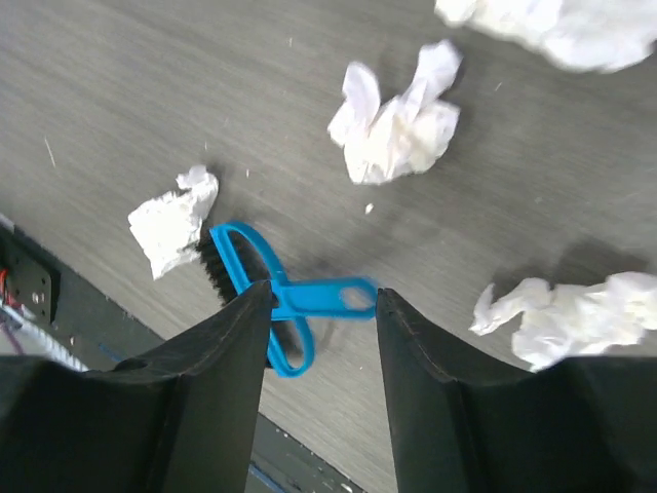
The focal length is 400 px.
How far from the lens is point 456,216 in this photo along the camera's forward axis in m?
0.20

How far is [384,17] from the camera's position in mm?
184

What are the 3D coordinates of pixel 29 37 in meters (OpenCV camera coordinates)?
(-0.223, -0.155, 0.296)

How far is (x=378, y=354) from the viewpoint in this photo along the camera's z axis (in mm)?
244

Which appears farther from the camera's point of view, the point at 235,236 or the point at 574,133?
the point at 235,236

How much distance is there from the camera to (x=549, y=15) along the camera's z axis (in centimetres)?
14.2

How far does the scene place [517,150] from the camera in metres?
0.18

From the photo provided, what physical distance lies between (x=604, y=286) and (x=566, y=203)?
3.9 centimetres

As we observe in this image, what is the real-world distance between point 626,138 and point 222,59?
0.668 ft

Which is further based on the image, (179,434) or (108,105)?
(108,105)

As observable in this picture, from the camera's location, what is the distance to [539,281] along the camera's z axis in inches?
7.13

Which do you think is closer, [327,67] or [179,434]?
[179,434]

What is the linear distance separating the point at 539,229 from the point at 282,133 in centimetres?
14.1

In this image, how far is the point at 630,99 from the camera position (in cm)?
15.4

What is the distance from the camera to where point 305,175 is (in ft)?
0.75

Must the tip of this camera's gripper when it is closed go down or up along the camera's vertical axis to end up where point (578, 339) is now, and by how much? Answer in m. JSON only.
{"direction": "down", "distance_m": 0.019}

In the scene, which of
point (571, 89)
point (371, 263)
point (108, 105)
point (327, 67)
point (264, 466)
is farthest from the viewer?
point (264, 466)

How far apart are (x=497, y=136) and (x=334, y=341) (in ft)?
0.50

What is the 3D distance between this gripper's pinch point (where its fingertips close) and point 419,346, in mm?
65

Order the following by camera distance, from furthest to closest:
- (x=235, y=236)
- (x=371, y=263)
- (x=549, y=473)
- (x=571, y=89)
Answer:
(x=235, y=236)
(x=371, y=263)
(x=571, y=89)
(x=549, y=473)

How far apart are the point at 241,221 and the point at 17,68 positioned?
0.23m

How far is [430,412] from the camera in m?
0.07

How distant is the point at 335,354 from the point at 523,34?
0.648 ft

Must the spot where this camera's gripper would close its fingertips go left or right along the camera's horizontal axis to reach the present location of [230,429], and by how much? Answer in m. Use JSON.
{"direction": "left", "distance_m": 0.020}

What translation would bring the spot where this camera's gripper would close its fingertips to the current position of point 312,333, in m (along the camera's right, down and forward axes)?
(-0.009, 0.039, 0.112)

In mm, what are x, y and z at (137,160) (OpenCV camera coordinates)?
(-138, -61, 285)

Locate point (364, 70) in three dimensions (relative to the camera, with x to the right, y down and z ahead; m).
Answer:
(0.015, -0.075, 0.170)
